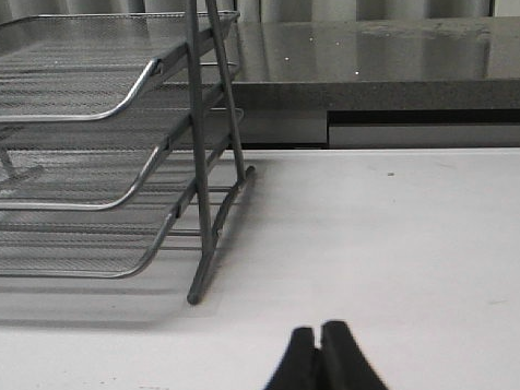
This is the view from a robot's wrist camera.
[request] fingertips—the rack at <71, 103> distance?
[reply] 370 mm
